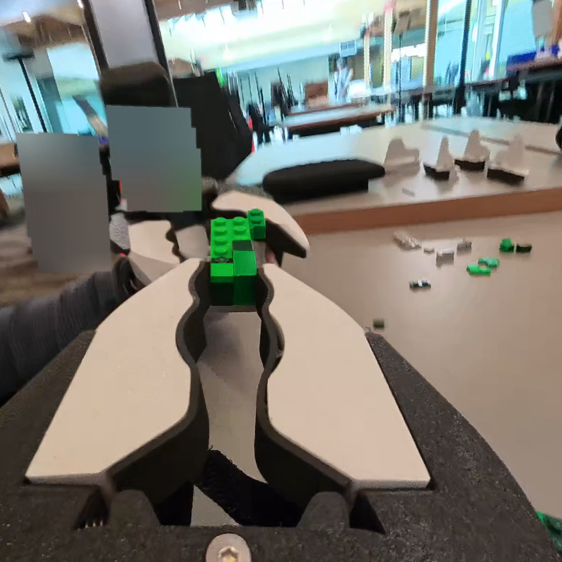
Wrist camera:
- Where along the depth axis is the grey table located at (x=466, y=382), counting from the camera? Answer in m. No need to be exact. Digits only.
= 0.25
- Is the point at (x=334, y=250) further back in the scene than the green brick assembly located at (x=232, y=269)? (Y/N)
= Y
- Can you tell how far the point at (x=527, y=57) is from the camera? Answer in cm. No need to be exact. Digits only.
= 345
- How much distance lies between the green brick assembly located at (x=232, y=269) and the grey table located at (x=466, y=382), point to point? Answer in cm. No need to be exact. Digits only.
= 19
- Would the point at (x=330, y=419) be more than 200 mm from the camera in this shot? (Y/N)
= N
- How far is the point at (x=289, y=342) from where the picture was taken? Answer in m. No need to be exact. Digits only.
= 0.09
